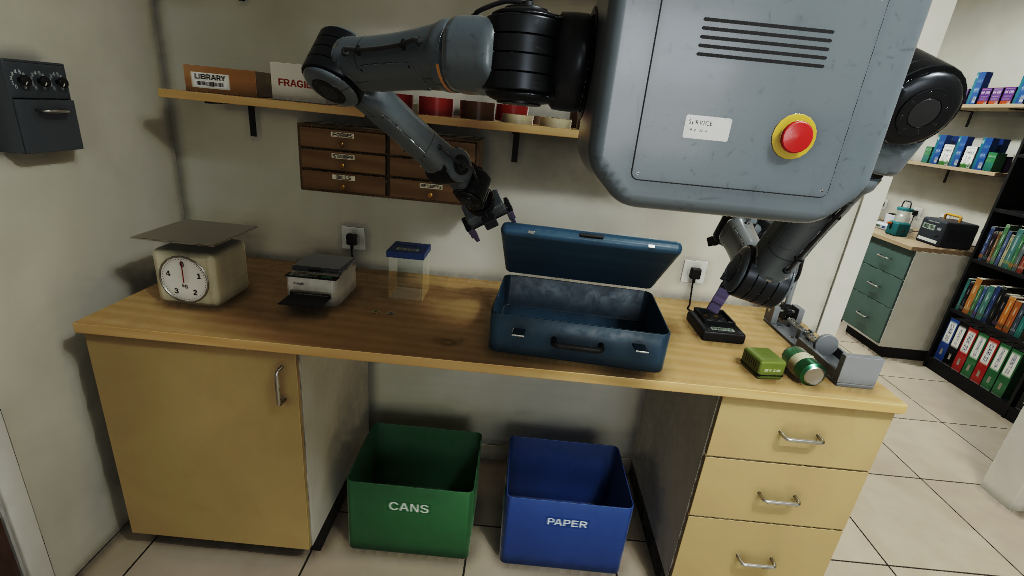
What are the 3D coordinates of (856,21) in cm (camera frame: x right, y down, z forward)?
(34.7, -26.9, 48.7)

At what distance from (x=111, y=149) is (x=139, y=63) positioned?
291 mm

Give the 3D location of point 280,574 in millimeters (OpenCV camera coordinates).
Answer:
(-710, 879, 1483)

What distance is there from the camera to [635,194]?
21.78 inches

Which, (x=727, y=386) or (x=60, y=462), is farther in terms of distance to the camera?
(x=60, y=462)

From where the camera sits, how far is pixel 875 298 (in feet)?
11.247

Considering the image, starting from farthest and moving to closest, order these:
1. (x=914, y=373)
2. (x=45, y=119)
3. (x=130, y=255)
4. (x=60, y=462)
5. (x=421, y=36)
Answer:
(x=914, y=373)
(x=130, y=255)
(x=60, y=462)
(x=45, y=119)
(x=421, y=36)

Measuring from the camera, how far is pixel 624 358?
1233mm

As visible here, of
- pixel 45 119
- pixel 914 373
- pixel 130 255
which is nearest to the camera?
pixel 45 119

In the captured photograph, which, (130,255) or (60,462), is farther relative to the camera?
(130,255)

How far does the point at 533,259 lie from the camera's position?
54.14 inches

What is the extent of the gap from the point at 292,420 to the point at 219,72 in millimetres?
995

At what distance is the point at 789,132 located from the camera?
51.6cm

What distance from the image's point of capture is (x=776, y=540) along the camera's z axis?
140.4 centimetres

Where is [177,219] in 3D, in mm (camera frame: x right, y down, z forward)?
(-1177, -241, 1700)

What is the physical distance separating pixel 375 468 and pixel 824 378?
1515mm

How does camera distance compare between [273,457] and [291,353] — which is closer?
[291,353]

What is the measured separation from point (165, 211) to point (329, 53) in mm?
1278

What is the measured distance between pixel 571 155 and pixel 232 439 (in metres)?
1.331

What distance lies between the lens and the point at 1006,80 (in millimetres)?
3241

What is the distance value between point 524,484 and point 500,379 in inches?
15.93

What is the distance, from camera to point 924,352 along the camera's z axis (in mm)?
3381

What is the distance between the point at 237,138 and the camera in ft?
5.359
